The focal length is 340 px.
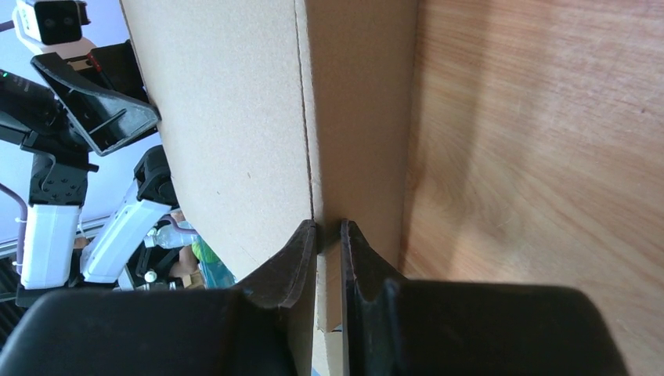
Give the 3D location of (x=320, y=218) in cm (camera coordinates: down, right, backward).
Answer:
(1.3, -0.3, -13.6)

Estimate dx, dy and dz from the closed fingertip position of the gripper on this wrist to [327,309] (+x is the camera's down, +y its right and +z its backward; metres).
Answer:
(0.041, 0.006, -0.011)

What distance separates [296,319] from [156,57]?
0.252 metres

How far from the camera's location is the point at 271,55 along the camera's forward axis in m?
0.125

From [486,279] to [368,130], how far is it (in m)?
0.080

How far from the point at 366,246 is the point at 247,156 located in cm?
9.1

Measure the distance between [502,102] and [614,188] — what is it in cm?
4.2

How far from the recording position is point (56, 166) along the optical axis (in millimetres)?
392

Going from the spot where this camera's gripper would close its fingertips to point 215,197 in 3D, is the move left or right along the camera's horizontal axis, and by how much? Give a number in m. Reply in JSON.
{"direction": "left", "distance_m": 0.075}

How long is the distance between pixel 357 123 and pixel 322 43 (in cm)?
3.3

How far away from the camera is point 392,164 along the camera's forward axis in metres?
0.154

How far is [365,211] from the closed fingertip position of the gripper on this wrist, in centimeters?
2.4

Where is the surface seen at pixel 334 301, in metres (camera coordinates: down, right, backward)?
(0.055, 0.003, -0.161)

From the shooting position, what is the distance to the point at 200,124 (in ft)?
0.702

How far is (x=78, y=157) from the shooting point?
1.354ft

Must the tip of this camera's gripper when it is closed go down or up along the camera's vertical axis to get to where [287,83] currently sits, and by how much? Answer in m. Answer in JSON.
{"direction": "up", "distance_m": 0.055}

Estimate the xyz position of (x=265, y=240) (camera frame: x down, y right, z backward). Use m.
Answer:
(0.031, -0.036, -0.189)

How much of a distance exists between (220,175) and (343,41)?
0.442 ft

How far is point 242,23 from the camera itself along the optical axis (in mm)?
136

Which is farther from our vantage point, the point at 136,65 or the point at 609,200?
the point at 136,65

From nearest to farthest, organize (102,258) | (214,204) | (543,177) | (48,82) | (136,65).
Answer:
(543,177) → (214,204) → (48,82) → (136,65) → (102,258)

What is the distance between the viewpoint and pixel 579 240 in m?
0.103

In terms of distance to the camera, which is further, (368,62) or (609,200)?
(368,62)

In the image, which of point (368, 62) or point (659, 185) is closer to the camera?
point (659, 185)

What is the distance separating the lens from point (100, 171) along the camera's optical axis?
76.3 cm

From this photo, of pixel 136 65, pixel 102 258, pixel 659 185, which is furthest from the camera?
pixel 102 258

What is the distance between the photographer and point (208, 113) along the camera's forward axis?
196 millimetres
